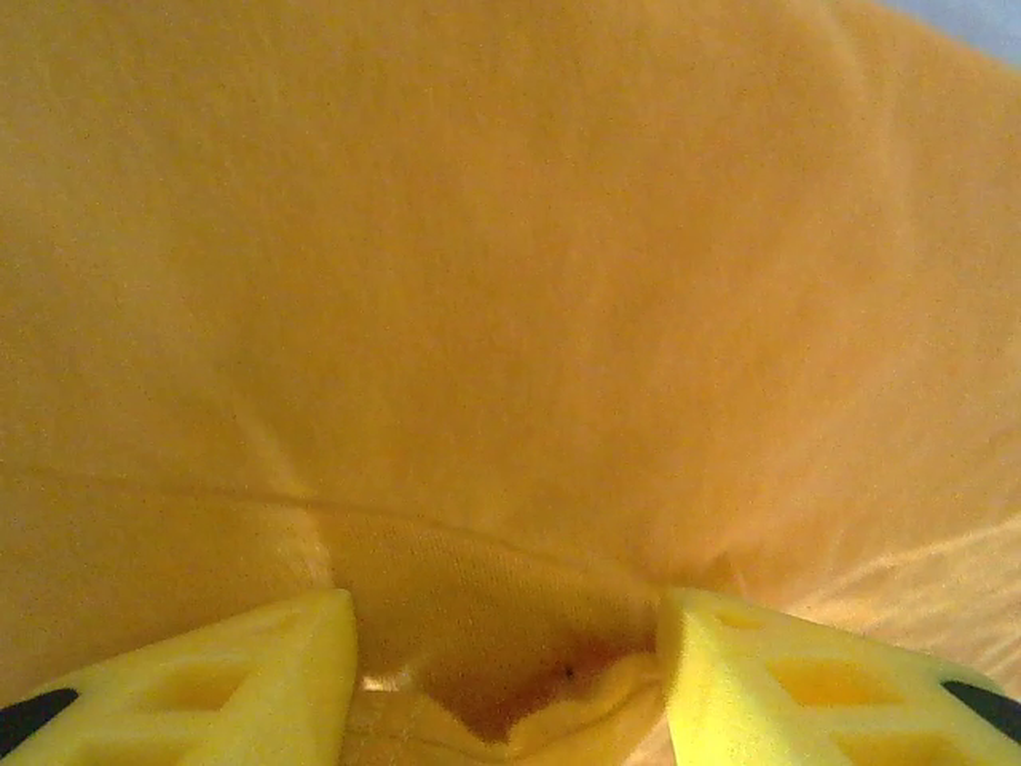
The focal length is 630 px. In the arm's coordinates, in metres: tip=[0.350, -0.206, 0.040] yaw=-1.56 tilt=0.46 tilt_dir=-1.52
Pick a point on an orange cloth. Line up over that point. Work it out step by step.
Orange cloth: at (527, 639)
Where the gripper would land: (482, 585)
Error right in the image ≈ 0.007 m
Error up in the image ≈ -0.012 m
Image right, in the arm's axes = (cos(yaw), sin(yaw)) = (cos(-1.56), sin(-1.56)) = (0.011, -1.000)
Image up, in the arm's axes = (-sin(yaw), cos(yaw)) = (1.000, 0.011)
Move = error right * image right + error up * image up = 0.007 * (0.011, -1.000) + (-0.012) * (1.000, 0.011) = (-0.012, -0.007) m
Target = tip + move = (0.350, -0.206) + (-0.012, -0.007) = (0.338, -0.213) m
Length of the move = sqrt((-0.012)^2 + (-0.007)^2) = 0.014 m
Already lined up (within 0.02 m)? 0.014 < 0.02, so yes
